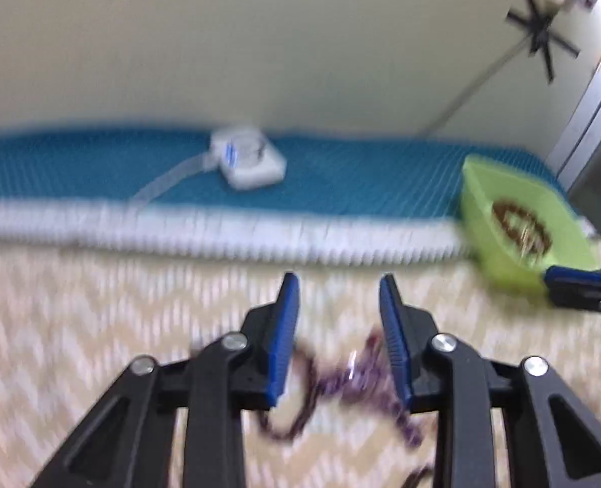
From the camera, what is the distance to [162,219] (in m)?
0.25

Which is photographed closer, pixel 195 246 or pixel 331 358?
pixel 331 358

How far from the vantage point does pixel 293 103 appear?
336 millimetres

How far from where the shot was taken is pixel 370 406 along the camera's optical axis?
7.02 inches

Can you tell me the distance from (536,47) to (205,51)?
47.6 centimetres

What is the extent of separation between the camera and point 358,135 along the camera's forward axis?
0.39 m

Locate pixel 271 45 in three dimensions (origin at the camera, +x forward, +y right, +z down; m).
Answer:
(0.275, -0.036, -0.205)

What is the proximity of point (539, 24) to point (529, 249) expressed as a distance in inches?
13.47

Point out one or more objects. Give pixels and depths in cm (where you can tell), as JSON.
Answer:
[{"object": "white charger puck", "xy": [249, 158], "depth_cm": 31.1}, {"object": "bowl", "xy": [483, 195]}, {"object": "teal cloth", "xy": [81, 165], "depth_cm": 27.5}]

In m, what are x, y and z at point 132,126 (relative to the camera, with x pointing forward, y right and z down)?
(0.306, -0.201, -0.130)

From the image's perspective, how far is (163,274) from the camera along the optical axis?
0.22m

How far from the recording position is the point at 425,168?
0.38 metres

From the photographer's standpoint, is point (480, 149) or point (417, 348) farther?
point (480, 149)

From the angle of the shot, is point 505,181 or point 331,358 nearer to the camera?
point 331,358

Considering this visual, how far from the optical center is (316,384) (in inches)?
7.26

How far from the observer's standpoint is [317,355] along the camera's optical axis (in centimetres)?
19.8

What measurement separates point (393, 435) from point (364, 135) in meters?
0.35

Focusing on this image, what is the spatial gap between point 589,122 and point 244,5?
679 mm
